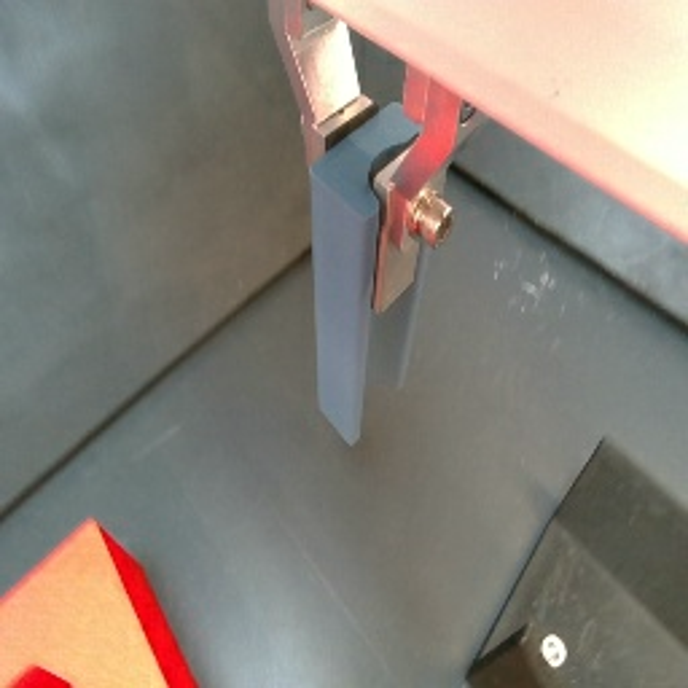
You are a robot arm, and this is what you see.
Guess how far the point at (264, 55) is from the lens.
1) 11.2 cm
2) 28.8 cm
3) 17.9 cm
2) 28.8 cm
Camera-to-point at (382, 568) range?
1) 21.6 cm
2) 9.9 cm
3) 47.2 cm
1) 21.6 cm
closer to camera: the point at (141, 28) or the point at (525, 245)?
1) the point at (141, 28)
2) the point at (525, 245)
1) the point at (141, 28)
How far from the camera would you say the point at (256, 71) is?
1) 28.6 cm
2) 54.1 cm
1) 28.6 cm
What is the depth value of the point at (30, 313)?
1) 22.8 cm
2) 33.5 cm
3) 15.5 cm
4) 49.3 cm
1) 22.8 cm
In this picture, how far from the camera is the point at (404, 388)?
1) 4.3 cm
2) 7.9 cm
3) 14.5 cm
4) 26.5 cm
4) 26.5 cm
